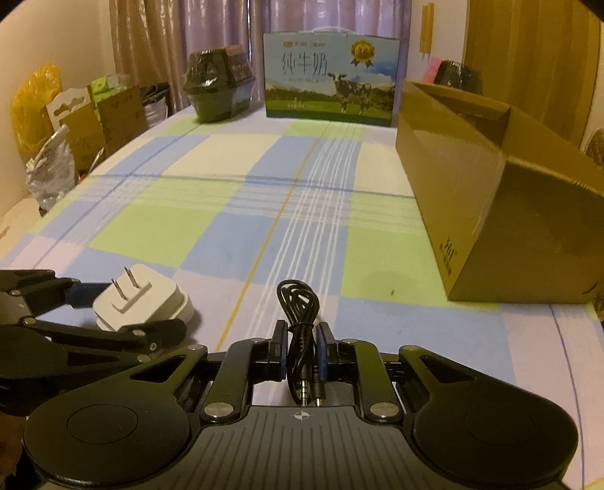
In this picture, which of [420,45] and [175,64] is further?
[175,64]

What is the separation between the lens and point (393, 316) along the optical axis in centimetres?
20.6

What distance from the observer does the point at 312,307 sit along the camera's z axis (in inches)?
6.10

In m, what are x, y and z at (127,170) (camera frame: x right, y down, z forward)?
(-0.309, -0.161, 0.414)

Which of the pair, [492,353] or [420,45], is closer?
[492,353]

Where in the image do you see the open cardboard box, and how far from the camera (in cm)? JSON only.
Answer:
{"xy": [491, 196], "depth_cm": 14.7}

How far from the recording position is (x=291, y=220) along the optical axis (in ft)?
0.973

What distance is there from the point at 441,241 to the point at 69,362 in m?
0.279

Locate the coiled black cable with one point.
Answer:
(299, 315)

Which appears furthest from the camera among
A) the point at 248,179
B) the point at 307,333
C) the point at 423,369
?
the point at 248,179

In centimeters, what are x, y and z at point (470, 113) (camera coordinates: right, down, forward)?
(28.6, -25.0, 36.8)

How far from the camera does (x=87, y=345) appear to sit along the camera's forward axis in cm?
10.2

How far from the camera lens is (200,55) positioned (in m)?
0.448

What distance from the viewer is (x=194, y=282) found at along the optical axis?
23.1cm

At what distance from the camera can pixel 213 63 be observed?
461 mm

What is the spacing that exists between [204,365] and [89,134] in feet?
4.329

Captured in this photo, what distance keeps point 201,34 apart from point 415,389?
1.783 metres

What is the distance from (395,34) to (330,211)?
1356mm

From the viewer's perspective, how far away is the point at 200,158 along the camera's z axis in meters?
0.423
